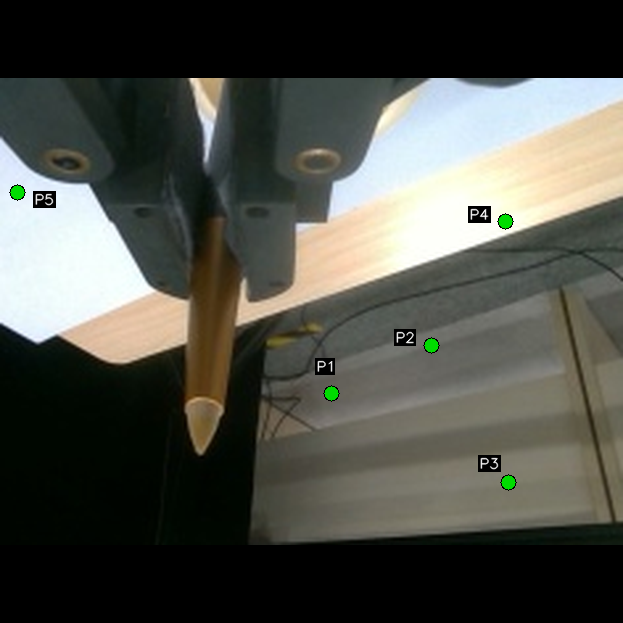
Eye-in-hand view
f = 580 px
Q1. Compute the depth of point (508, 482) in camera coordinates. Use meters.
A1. Somewhere near 1.38 metres.

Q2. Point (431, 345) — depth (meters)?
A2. It's roughly 1.83 metres from the lens.

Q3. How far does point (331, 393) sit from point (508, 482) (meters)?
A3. Just about 0.82 metres.

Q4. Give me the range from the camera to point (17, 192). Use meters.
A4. Depth: 0.42 metres.

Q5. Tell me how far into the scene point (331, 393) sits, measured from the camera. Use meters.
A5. Approximately 2.10 metres.

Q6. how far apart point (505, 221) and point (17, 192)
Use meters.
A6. ~0.37 metres

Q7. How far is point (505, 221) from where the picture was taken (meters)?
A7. About 0.44 metres.

